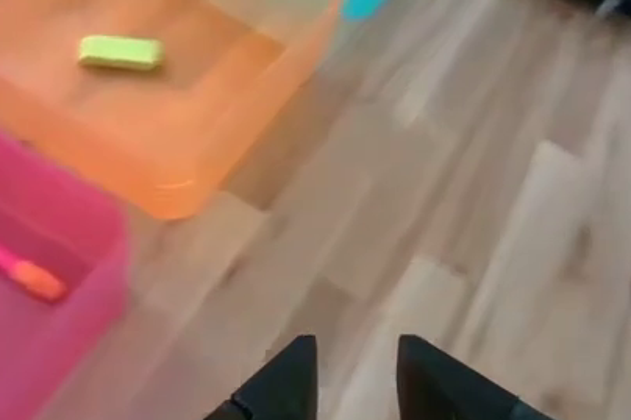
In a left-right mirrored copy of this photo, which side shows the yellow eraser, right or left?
right
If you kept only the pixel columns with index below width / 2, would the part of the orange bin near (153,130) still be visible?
yes
